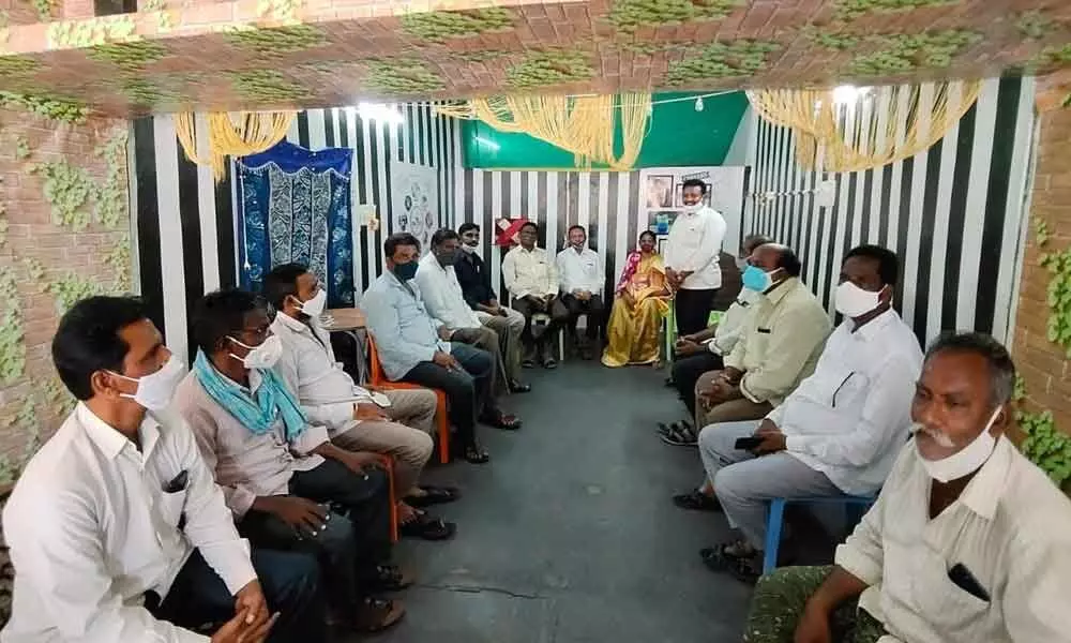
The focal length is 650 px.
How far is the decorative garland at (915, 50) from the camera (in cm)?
160.8
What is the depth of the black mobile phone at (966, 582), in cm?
132.8
